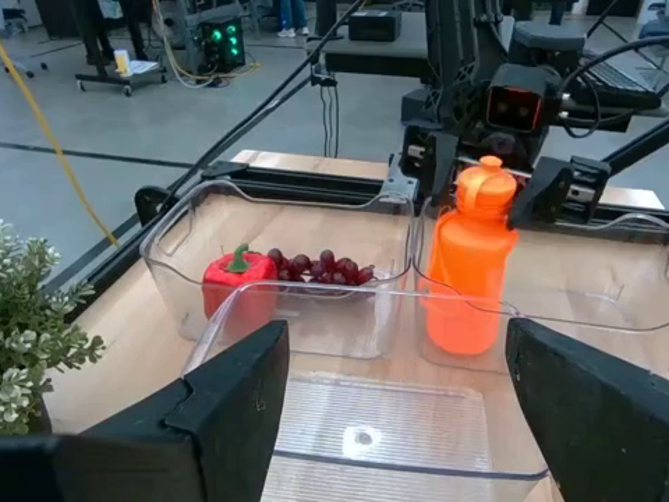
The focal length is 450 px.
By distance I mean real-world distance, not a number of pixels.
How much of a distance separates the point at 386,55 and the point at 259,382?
3.432 ft

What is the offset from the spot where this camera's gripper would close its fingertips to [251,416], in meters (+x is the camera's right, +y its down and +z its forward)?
(-0.030, 0.009, -0.029)

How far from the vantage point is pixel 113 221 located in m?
2.417

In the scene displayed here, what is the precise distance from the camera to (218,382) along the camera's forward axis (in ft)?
0.240

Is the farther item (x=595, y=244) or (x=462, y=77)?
(x=595, y=244)

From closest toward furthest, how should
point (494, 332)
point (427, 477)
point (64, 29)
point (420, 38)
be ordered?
1. point (427, 477)
2. point (494, 332)
3. point (420, 38)
4. point (64, 29)

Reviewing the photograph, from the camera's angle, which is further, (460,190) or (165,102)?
(165,102)

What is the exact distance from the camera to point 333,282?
1.601 feet

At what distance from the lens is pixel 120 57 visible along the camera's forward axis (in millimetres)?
4251

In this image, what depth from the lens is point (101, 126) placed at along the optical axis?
11.725 ft

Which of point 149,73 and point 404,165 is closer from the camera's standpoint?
point 404,165

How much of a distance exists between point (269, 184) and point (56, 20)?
5.774 m

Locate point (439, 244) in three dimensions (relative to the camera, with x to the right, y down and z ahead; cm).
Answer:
(9.5, -0.6, 40.3)

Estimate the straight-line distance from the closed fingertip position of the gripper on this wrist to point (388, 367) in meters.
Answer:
0.345

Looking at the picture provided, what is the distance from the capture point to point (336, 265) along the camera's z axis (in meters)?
0.503

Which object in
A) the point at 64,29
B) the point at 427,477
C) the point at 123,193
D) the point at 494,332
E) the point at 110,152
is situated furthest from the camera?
the point at 64,29

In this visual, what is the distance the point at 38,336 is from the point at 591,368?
12.69 inches

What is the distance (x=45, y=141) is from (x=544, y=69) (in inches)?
147.51

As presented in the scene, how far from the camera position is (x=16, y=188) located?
2.744m

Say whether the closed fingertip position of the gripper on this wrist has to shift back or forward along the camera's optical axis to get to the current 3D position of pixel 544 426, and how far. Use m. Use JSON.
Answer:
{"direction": "back", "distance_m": 0.022}

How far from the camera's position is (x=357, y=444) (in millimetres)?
374

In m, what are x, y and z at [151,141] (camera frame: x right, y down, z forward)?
(-1.304, -0.780, 3.286)

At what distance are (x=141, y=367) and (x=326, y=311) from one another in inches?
7.76

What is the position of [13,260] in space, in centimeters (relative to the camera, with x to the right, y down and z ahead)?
(-20.8, 0.6, 30.0)

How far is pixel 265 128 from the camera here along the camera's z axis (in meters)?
3.469

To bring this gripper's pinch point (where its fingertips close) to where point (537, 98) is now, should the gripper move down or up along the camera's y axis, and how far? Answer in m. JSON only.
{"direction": "up", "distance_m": 0.145}

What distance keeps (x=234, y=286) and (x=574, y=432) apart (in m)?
0.370
